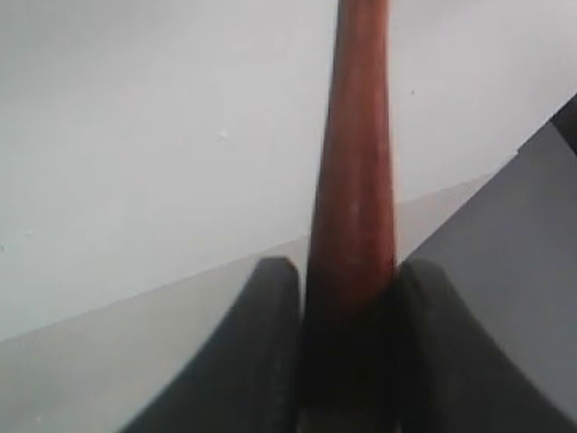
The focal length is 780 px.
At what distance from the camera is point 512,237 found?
3.654 feet

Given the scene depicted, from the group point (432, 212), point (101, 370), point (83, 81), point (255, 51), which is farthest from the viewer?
point (432, 212)

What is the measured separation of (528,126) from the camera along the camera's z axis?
625 mm

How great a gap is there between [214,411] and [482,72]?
1.400 feet

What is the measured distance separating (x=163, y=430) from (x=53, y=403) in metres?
0.558

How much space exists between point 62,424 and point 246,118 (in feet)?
1.257

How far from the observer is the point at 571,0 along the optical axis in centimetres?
45.2

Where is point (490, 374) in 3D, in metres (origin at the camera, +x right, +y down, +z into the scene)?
(0.022, 0.017, 0.087)

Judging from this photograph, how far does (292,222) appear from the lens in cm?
53.3

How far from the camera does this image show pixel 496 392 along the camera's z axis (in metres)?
0.083

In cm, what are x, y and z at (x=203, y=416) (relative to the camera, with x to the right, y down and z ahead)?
(-0.8, 2.0, 8.1)

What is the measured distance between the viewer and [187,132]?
14.30 inches

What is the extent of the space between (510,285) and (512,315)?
0.137 feet

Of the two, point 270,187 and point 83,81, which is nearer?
point 83,81

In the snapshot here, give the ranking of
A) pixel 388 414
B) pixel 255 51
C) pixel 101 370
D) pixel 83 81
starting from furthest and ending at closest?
1. pixel 101 370
2. pixel 255 51
3. pixel 83 81
4. pixel 388 414

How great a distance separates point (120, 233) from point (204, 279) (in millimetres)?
133

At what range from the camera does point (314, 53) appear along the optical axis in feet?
1.169

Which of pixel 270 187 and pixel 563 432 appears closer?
pixel 563 432

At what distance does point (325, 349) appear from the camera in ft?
0.376

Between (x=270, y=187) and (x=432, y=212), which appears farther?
(x=432, y=212)

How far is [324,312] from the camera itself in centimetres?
11.5

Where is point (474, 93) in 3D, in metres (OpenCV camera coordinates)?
(0.120, -0.080, 0.497)

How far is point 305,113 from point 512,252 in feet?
2.552
